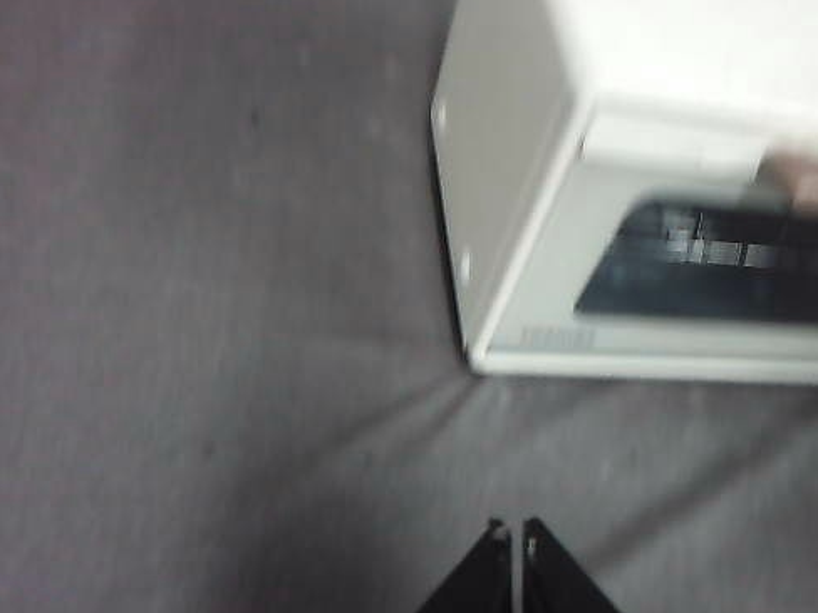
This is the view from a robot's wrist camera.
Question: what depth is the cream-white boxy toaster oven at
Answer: 11.8 inches.

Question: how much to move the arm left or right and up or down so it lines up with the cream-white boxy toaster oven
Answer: Right: 3.1 inches / up: 1.5 inches.

